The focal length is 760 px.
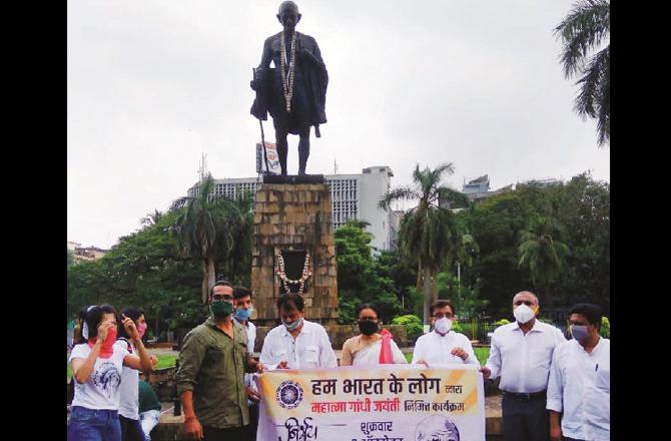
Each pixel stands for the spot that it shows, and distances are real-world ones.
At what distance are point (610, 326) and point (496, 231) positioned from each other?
48464mm

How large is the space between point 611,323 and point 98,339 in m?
3.96

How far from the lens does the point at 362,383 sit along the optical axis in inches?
249

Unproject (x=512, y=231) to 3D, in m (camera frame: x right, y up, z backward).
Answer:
(12.52, -0.74, -53.84)

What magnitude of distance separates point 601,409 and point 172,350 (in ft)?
86.1

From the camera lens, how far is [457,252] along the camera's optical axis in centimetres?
3859

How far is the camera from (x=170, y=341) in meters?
45.8

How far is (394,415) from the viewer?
20.8 ft

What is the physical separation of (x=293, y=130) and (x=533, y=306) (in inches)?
308

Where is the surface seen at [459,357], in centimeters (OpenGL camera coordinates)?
(110, -121, -675)

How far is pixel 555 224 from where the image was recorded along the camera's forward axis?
45.1 metres

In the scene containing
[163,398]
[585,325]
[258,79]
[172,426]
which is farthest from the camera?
[258,79]

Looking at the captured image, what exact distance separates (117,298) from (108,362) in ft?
127

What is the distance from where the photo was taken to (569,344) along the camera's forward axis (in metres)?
6.13

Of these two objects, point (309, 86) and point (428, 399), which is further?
point (309, 86)

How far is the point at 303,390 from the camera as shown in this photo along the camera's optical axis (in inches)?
247

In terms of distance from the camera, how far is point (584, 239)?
47750 mm

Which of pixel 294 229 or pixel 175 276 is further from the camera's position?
pixel 175 276

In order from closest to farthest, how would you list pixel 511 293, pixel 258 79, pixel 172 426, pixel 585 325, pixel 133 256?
pixel 585 325 < pixel 172 426 < pixel 258 79 < pixel 133 256 < pixel 511 293

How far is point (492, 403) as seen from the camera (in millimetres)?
9219

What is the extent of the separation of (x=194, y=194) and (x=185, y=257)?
6287 millimetres

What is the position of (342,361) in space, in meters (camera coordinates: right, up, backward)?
(0.06, -1.22, -6.57)

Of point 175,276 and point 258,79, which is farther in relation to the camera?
point 175,276
